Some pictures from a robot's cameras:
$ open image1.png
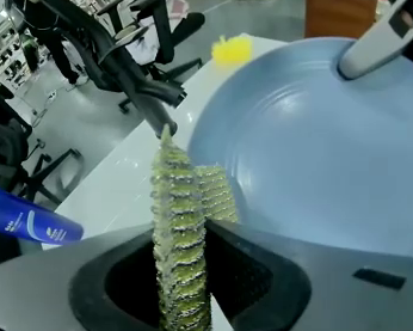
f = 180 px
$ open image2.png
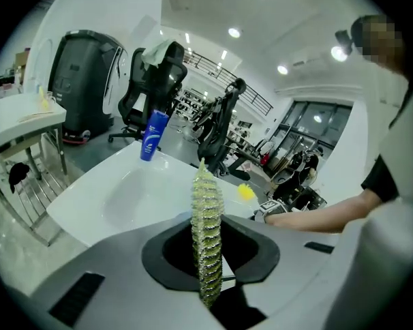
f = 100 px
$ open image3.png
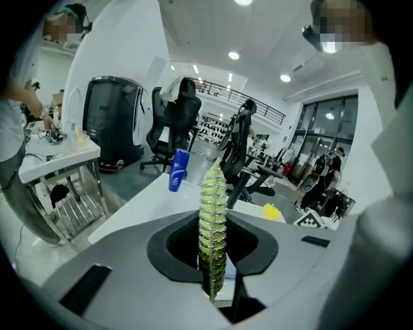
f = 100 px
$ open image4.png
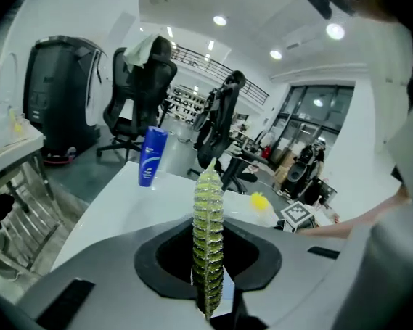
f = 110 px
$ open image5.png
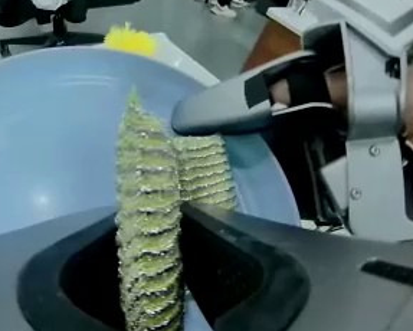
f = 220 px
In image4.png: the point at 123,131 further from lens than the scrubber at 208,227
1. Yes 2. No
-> 1
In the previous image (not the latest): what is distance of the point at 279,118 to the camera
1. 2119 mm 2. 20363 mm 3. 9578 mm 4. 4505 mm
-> 4
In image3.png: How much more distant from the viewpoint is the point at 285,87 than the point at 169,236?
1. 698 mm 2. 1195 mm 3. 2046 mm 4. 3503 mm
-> 4
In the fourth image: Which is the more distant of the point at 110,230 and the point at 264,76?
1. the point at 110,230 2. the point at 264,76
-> 2
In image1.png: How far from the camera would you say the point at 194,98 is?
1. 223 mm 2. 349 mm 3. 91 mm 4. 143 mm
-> 2
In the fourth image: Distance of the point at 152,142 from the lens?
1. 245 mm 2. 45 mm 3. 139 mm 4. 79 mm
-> 1
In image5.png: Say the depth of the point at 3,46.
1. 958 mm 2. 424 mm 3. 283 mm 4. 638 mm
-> 4
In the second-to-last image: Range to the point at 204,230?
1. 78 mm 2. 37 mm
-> 1
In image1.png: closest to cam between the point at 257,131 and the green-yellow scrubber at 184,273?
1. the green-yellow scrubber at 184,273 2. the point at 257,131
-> 1
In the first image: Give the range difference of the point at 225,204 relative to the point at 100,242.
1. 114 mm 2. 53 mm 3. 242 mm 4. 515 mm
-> 2
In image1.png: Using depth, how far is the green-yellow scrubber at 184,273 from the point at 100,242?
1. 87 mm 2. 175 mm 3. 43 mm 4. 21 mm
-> 3
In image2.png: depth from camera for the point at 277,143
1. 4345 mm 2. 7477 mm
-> 1
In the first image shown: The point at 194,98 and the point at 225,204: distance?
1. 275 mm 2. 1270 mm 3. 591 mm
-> 1
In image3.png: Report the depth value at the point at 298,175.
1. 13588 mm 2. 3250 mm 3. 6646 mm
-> 2
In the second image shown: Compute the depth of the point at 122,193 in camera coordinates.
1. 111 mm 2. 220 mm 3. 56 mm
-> 2
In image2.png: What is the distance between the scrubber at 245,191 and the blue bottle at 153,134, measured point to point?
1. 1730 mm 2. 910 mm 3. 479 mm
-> 3
